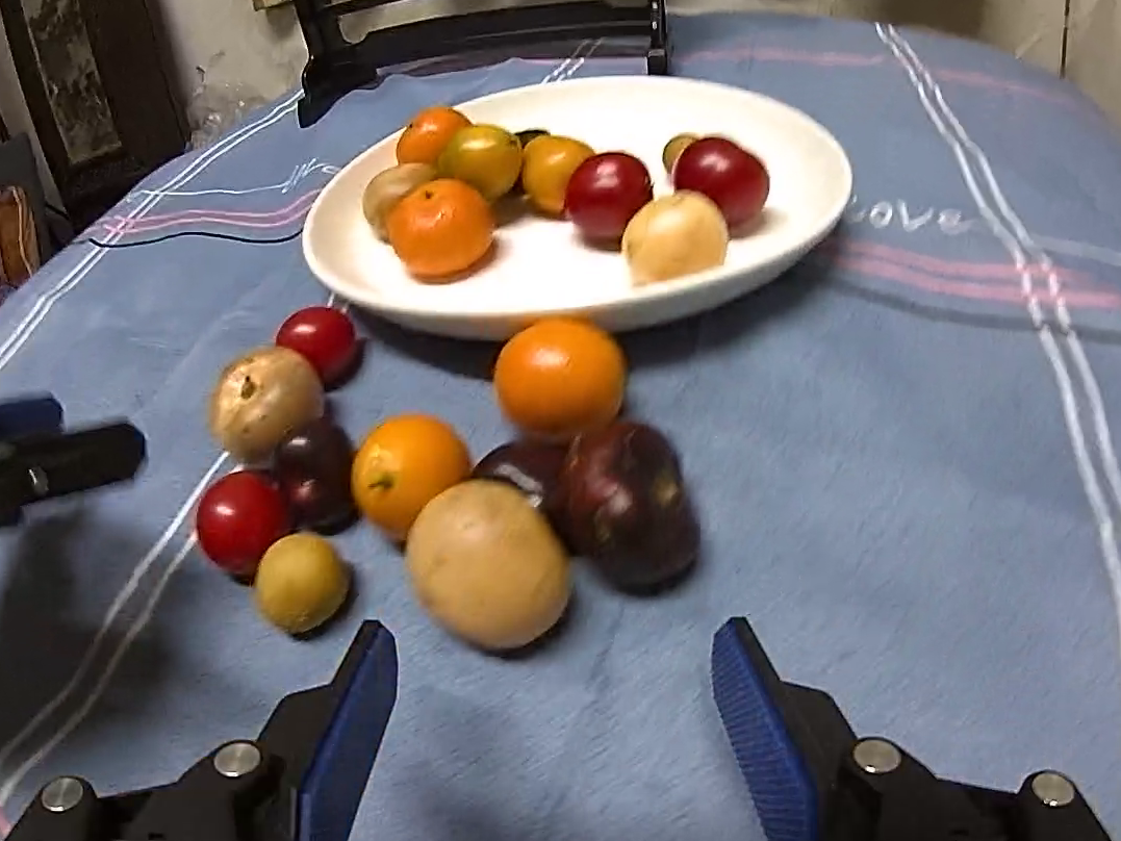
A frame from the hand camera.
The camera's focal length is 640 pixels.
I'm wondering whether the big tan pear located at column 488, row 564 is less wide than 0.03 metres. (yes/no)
no
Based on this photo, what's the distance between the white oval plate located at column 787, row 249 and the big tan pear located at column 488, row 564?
14.5 centimetres
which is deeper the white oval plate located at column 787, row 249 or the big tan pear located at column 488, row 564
the white oval plate
